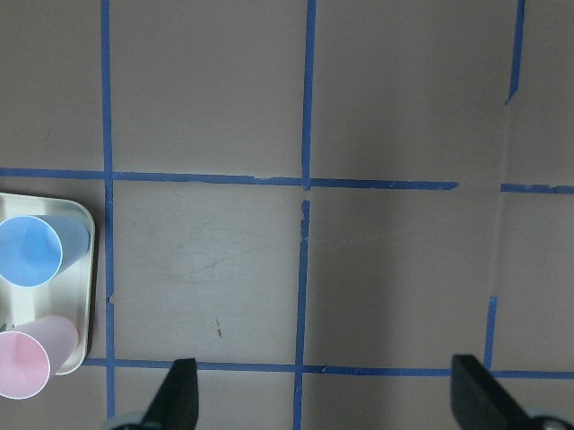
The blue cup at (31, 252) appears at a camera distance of 48 centimeters.
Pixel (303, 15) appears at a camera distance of 49 centimeters.
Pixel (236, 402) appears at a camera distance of 54 centimeters.
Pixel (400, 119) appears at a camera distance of 50 centimeters.
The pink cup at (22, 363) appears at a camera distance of 49 centimeters.
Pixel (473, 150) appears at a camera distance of 50 centimeters.
